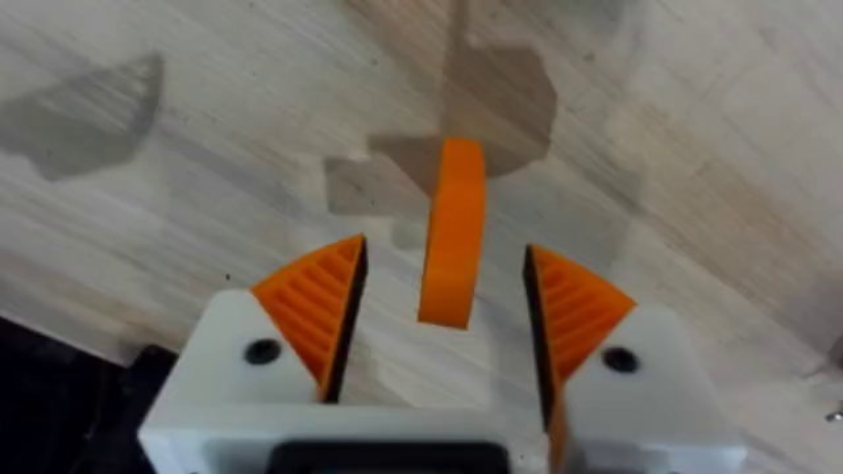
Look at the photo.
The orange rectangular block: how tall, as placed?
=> About 0.088 metres.
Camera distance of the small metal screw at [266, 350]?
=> About 0.118 metres.
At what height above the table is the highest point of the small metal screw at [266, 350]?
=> About 0.144 metres.
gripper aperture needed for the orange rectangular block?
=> About 0.021 metres.
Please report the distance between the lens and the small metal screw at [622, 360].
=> About 0.121 metres.
